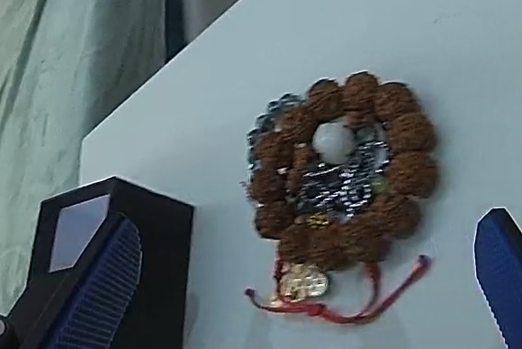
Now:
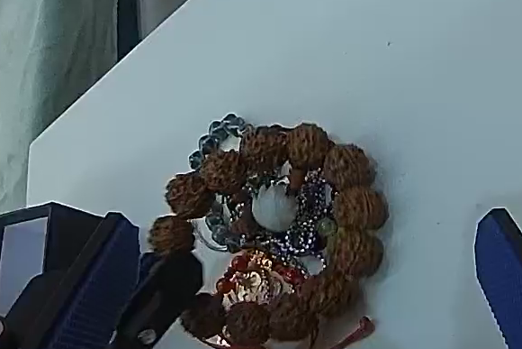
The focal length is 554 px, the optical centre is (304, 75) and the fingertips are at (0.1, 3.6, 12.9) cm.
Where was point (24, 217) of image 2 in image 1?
[82, 197]
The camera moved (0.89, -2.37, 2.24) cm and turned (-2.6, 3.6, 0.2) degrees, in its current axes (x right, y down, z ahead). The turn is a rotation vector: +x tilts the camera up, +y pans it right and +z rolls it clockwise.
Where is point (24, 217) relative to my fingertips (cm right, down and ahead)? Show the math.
Same point in image 1: (82, 197)
Lens distortion: too large to triangulate
Depth by eye: about 30.4 cm
Right of the camera: about -17.4 cm
Down from the camera: about 8.8 cm
From the fingertips = (right, down, depth) - fingertips = (-17.4, 8.8, 30.4) - (0.1, 3.6, 12.9) = (-17.5, 5.2, 17.5) cm
Between the fingers? no
